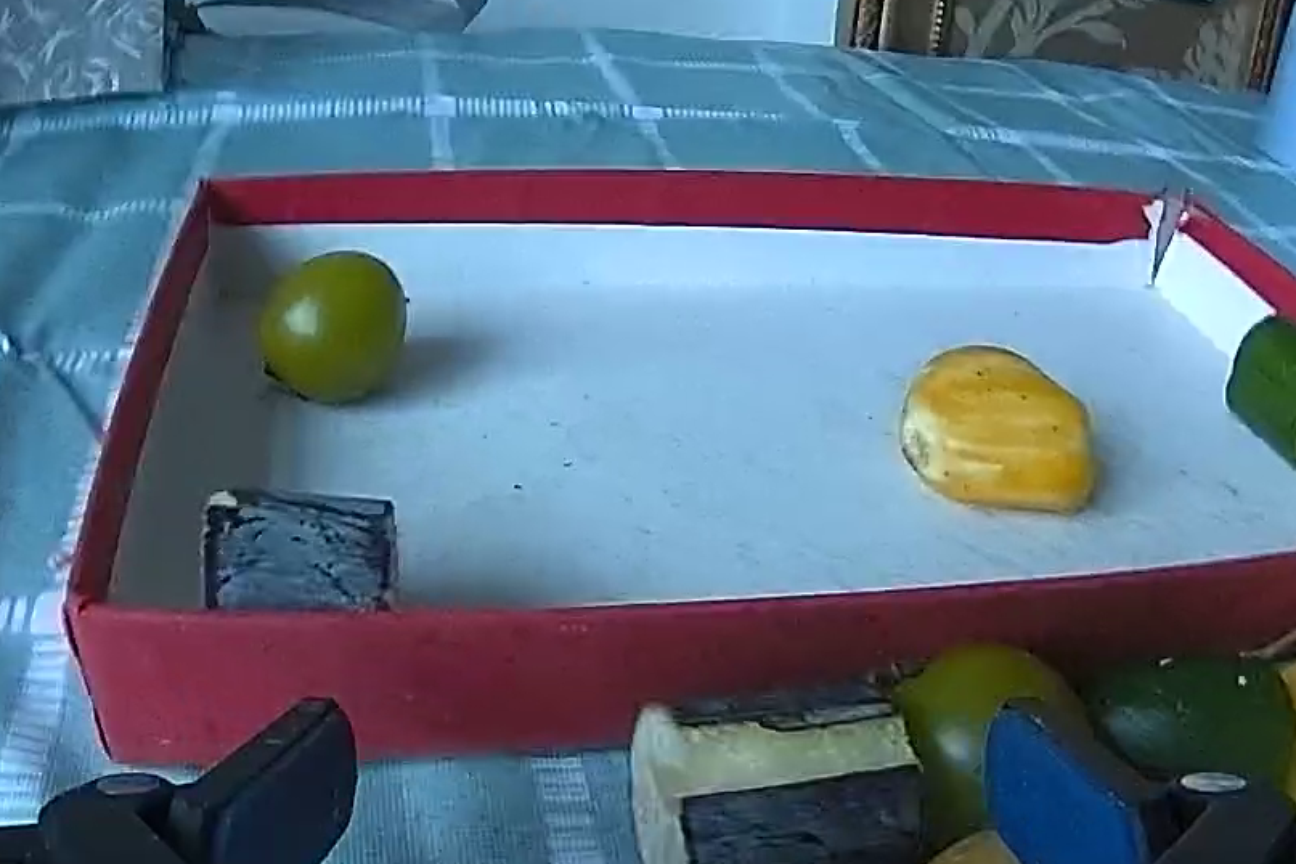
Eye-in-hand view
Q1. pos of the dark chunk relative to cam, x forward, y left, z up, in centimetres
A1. (17.6, 5.7, -1.9)

